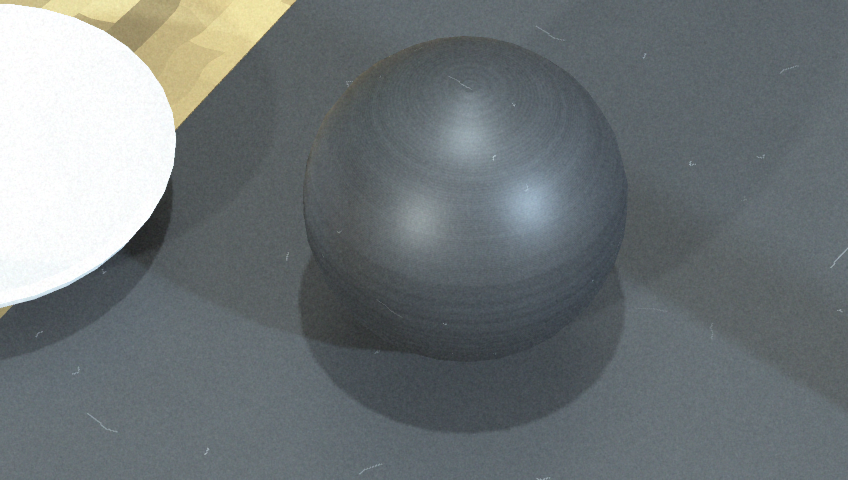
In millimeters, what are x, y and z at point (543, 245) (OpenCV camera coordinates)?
(23, 1, 492)

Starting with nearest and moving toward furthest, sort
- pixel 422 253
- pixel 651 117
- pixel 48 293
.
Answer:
1. pixel 422 253
2. pixel 48 293
3. pixel 651 117

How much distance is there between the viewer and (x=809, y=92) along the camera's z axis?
58.8 cm

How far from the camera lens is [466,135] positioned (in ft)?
1.604

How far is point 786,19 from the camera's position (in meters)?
0.603

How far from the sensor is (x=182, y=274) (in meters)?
0.549

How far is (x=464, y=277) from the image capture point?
0.491 m

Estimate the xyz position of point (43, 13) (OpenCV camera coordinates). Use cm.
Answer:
(-8.6, -5.1, 57.4)

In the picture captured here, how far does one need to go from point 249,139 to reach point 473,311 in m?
0.101

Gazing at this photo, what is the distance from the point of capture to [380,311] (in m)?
0.503

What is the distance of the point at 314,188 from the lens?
0.506 metres

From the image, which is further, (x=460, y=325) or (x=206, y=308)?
(x=206, y=308)

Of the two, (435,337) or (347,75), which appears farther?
(347,75)

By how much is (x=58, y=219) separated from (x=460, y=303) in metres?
0.106

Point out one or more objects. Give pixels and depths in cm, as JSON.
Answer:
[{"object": "ball", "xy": [465, 199], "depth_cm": 48.7}]

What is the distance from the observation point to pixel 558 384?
531 mm

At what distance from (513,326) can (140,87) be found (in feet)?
0.370
